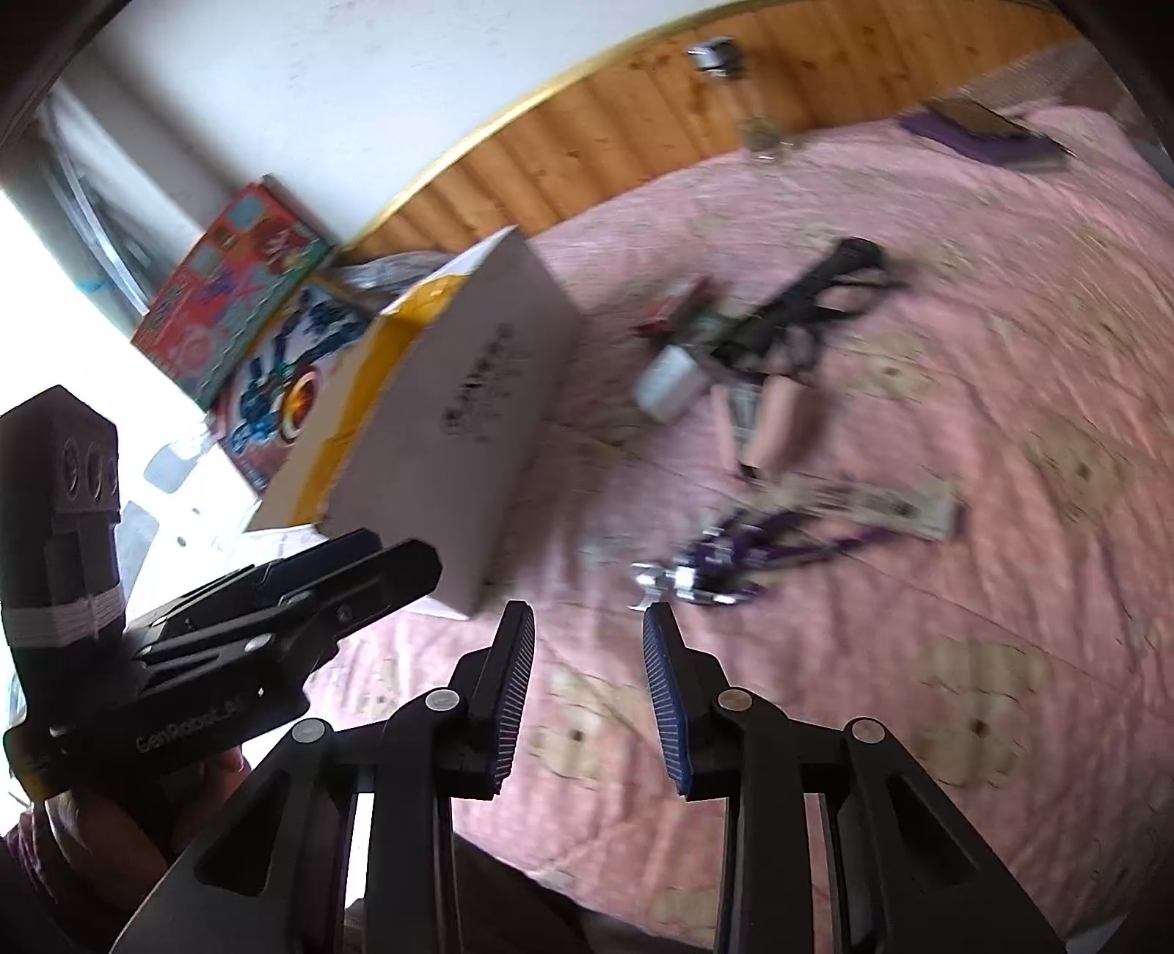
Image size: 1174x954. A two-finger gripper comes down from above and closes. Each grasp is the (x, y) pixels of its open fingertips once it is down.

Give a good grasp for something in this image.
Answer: [[700, 440], [832, 429]]

